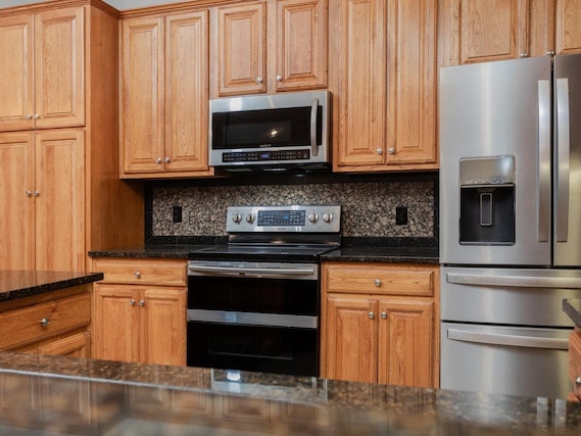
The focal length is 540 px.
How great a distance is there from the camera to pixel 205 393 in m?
0.68

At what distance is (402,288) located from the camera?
2.59m

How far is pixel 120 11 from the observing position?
10.7ft

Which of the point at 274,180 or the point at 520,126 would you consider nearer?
the point at 520,126

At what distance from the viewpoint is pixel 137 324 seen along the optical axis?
295cm

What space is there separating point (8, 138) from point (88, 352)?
1.93 meters

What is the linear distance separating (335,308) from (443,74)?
4.05 feet

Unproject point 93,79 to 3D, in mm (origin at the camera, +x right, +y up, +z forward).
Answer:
(-1143, 805, 3097)

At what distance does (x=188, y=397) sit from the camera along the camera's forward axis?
26.8 inches

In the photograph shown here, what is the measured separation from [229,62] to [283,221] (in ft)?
3.22

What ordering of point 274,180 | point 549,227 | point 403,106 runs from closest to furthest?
point 549,227 → point 403,106 → point 274,180

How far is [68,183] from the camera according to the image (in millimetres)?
3119

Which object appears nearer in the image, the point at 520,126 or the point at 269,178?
the point at 520,126

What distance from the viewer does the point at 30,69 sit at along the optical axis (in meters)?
3.22

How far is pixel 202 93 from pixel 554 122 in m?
1.88

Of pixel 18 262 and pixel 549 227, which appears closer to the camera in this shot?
pixel 549 227

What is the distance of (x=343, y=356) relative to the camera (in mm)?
2662

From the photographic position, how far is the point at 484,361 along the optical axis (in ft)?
8.03

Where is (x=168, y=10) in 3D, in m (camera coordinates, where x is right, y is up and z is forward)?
(-0.72, 1.24, 3.19)

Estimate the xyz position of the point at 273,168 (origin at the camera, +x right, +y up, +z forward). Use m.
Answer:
(-0.10, 0.29, 3.13)

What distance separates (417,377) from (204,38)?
2201 millimetres

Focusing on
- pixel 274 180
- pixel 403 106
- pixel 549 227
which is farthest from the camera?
pixel 274 180

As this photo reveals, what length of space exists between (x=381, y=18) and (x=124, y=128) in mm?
1649
